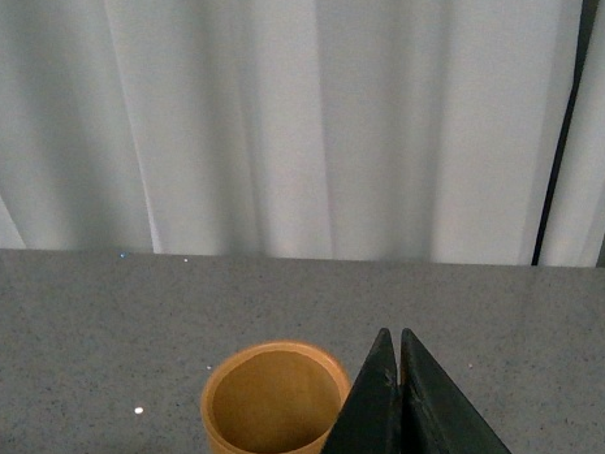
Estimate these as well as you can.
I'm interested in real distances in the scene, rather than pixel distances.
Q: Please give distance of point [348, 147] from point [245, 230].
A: 0.188 m
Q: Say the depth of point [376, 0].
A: 0.471 m
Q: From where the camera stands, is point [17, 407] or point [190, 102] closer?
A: point [17, 407]
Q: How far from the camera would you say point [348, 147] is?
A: 0.544 m
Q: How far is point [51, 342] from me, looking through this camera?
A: 0.523 m
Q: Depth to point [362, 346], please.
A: 0.490 m
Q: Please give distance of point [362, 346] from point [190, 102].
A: 0.302 m
